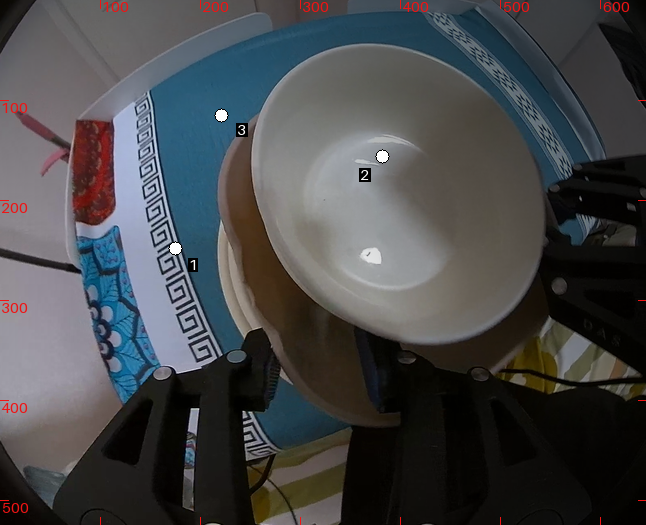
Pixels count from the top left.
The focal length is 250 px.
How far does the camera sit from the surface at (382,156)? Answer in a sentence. The surface at (382,156) is at a depth of 13.8 centimeters.
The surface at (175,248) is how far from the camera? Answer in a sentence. Looking through the camera, the surface at (175,248) is about 16.9 centimeters away.
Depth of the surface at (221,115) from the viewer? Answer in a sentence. The depth of the surface at (221,115) is 18.5 centimeters.
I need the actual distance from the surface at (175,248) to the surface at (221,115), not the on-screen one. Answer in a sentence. The surface at (221,115) lies at a distance from the surface at (175,248) of about 12.5 centimeters.
